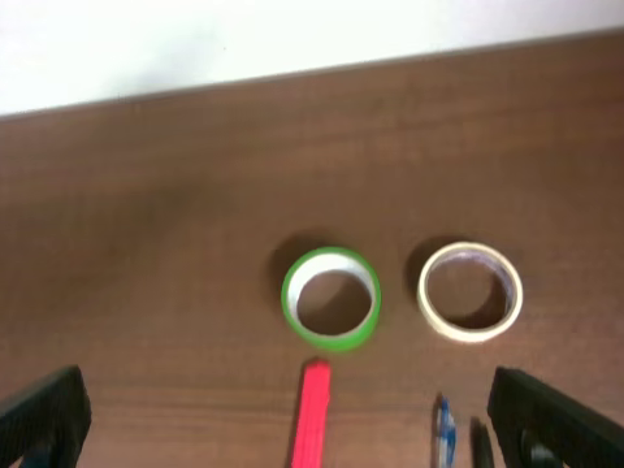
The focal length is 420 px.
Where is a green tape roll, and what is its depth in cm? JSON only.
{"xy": [329, 259], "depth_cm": 40.9}
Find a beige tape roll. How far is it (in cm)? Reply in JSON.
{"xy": [462, 251], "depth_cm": 41.1}
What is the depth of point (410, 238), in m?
0.443
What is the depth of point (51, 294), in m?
0.487
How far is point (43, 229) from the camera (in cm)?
52.6
